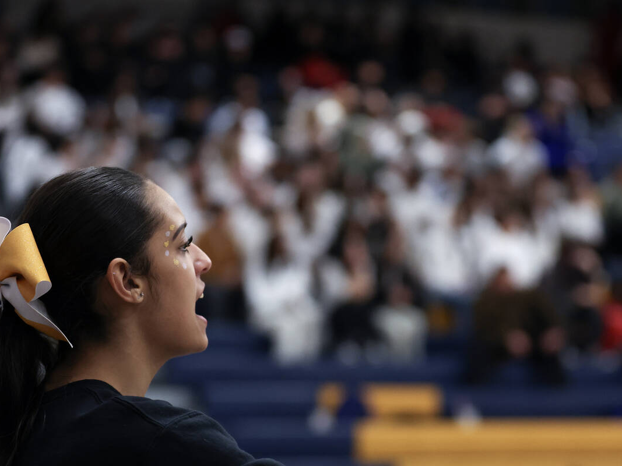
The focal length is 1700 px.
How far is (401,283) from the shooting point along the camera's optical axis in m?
14.1

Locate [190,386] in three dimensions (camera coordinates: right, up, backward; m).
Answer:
(-0.90, -1.14, -12.63)

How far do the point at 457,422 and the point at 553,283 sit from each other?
9.27 feet

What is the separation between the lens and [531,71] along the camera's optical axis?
23.8 meters

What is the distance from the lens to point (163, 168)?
14.6 metres

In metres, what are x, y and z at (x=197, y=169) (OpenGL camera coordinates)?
(-0.96, 0.53, -14.39)

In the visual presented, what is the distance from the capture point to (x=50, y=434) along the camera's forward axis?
241 centimetres

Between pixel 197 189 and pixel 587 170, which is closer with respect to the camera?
pixel 197 189

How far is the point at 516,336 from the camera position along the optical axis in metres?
13.8

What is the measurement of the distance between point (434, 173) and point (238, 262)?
3.83 metres

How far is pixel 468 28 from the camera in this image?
27.9 metres

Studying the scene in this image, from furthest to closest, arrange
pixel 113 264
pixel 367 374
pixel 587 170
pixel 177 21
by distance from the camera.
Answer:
pixel 177 21
pixel 587 170
pixel 367 374
pixel 113 264

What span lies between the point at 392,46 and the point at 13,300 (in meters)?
21.4

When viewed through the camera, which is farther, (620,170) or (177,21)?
(177,21)

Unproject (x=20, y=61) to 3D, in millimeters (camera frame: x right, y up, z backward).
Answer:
(-2813, 1660, -16458)

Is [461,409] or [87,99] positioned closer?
[461,409]

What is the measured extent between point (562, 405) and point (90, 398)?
37.6 feet

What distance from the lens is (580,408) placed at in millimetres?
13688

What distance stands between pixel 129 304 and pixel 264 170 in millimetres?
12860

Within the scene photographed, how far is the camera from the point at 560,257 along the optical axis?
15501 mm

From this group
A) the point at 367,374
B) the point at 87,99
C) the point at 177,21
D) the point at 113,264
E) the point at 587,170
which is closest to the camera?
the point at 113,264

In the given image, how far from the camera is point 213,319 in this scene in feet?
44.5

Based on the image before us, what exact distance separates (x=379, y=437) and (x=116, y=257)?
31.3 feet
